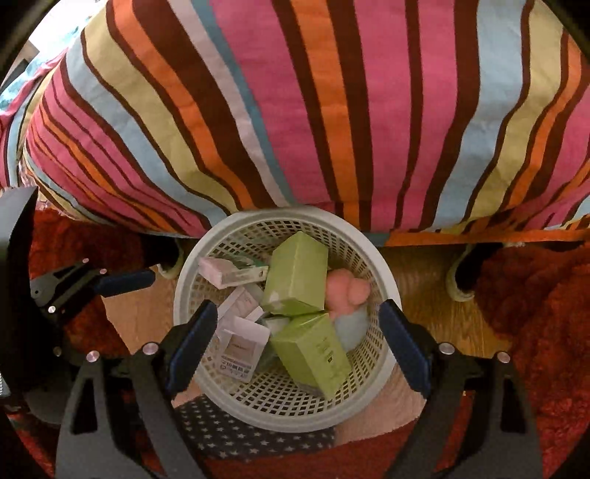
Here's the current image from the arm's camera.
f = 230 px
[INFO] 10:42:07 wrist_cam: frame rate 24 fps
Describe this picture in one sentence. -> A gripper reaches toward a white plastic basket holding green boxes, small pink and white boxes and a pink object, with colorful striped fabric behind it.
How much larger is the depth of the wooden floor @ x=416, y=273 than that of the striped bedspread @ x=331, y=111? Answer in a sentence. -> From the camera, the wooden floor @ x=416, y=273 is more distant than the striped bedspread @ x=331, y=111 by 0.27 meters.
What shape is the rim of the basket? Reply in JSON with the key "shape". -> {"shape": "round"}
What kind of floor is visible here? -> It is a wooden floor, partly covered by something red and fluffy.
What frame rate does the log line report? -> The log line reports a frame rate of 24 fps.
